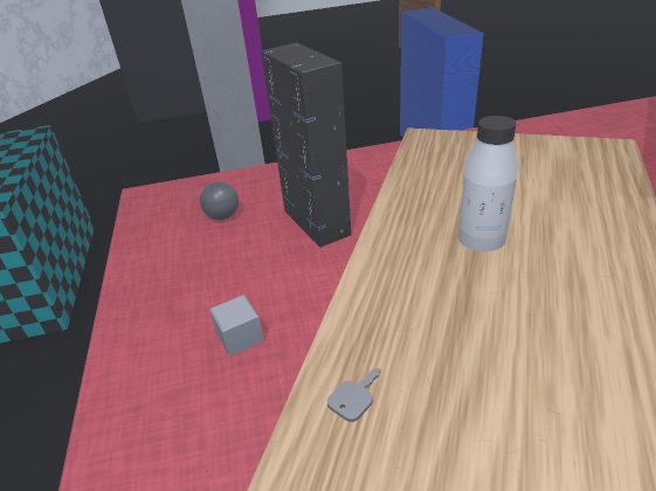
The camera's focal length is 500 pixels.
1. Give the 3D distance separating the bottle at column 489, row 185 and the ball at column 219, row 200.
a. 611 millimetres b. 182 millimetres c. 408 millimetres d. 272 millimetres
d
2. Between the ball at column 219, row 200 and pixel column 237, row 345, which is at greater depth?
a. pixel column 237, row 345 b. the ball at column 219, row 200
b
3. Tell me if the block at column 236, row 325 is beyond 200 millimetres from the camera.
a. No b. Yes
b
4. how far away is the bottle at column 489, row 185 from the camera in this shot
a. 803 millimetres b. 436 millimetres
b
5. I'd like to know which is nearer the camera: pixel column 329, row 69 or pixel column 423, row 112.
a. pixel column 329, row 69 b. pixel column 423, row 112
a
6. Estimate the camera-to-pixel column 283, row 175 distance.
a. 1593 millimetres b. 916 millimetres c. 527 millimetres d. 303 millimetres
c
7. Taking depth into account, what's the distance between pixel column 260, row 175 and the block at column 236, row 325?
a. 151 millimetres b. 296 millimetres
b
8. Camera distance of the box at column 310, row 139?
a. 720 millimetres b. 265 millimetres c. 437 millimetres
c
